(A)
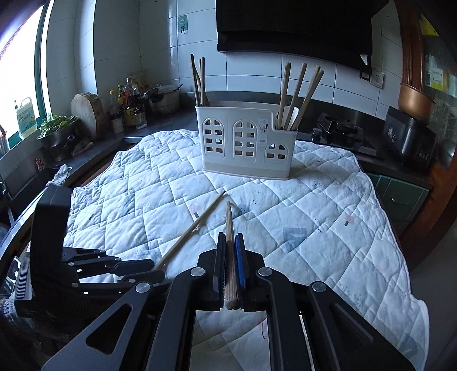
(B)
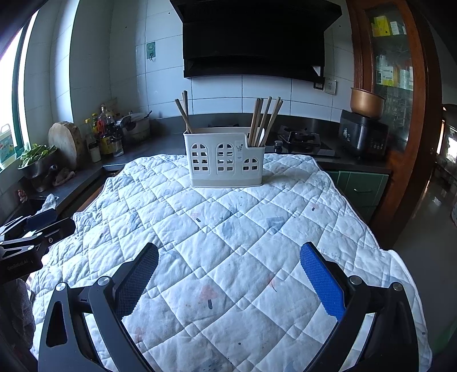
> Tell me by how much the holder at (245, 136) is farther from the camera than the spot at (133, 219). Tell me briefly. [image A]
4.2cm farther.
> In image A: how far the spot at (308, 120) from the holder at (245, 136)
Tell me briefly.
About 75.2cm.
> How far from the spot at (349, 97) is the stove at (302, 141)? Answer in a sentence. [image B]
I get 67.1cm.
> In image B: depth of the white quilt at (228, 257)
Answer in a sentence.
That's 27.2cm.
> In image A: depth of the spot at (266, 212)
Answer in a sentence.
The depth is 28.3cm.
